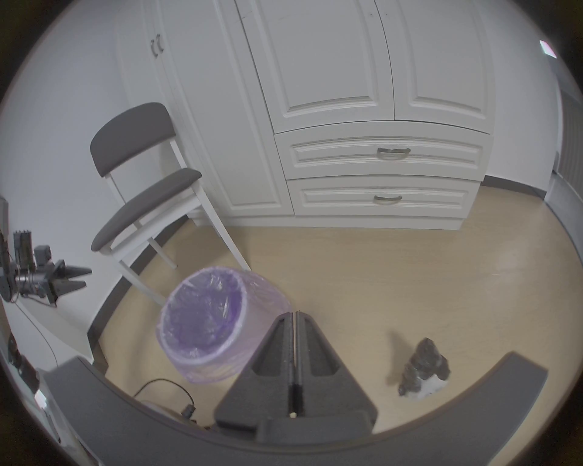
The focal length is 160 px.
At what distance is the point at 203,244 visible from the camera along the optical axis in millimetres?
882

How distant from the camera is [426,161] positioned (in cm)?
40.1

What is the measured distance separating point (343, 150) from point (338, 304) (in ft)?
1.65

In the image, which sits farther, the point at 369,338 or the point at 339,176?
the point at 339,176

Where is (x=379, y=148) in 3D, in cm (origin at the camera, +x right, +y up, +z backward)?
(28.3, 27.2, -42.9)

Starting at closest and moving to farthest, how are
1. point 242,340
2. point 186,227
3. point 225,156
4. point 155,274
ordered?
point 242,340 < point 225,156 < point 155,274 < point 186,227

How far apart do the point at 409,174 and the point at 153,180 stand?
1445mm

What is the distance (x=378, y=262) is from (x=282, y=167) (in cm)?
51.5

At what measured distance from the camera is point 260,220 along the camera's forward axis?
843 millimetres

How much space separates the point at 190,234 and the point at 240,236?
467mm

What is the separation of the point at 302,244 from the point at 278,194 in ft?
0.81

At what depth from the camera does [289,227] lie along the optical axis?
2.675ft

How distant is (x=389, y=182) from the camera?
504mm

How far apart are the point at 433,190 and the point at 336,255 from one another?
0.46 metres

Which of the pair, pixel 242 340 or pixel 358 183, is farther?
pixel 358 183

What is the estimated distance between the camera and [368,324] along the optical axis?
15.45 inches

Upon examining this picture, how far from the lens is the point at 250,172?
0.64 meters

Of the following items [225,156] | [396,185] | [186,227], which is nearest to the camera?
[396,185]

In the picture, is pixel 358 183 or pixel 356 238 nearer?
pixel 358 183

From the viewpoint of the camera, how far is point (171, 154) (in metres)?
0.65

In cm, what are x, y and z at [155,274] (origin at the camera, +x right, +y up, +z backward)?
(-84.8, -25.6, -76.7)

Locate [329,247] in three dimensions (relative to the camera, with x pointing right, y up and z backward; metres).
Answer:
(0.162, -0.059, -0.655)

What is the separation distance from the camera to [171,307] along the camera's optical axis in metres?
0.30
